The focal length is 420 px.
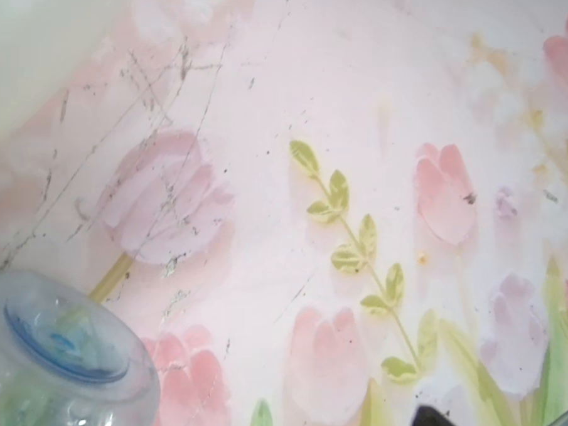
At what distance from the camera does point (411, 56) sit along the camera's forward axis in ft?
1.039

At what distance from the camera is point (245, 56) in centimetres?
25.4

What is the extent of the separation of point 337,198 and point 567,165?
0.713 ft

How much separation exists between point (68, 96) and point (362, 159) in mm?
184

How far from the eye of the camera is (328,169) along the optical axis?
0.274m

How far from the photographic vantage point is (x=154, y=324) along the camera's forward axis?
21.4 cm

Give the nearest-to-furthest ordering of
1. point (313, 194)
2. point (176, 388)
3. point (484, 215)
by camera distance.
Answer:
point (176, 388) → point (313, 194) → point (484, 215)

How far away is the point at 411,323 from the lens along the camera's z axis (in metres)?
0.293

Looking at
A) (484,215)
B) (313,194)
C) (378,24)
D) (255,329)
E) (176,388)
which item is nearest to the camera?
(176,388)

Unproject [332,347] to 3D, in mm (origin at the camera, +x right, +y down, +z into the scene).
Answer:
(26, 74, 264)

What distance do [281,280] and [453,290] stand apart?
12.9 cm

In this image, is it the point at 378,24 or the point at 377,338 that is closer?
the point at 377,338

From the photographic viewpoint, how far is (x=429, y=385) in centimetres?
29.5

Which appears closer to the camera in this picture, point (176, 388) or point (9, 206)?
point (9, 206)

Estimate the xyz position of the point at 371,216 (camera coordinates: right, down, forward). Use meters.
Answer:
(0.053, 0.001, 0.287)

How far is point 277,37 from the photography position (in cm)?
26.5

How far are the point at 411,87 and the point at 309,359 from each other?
7.34 inches

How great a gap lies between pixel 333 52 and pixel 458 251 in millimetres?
153

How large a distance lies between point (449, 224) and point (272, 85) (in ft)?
0.503

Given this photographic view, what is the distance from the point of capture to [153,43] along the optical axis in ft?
0.743

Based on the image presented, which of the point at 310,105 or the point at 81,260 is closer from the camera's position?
the point at 81,260

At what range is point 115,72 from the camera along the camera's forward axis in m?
0.215

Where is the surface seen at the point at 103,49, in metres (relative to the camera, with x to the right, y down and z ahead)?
(-0.098, -0.083, 0.213)
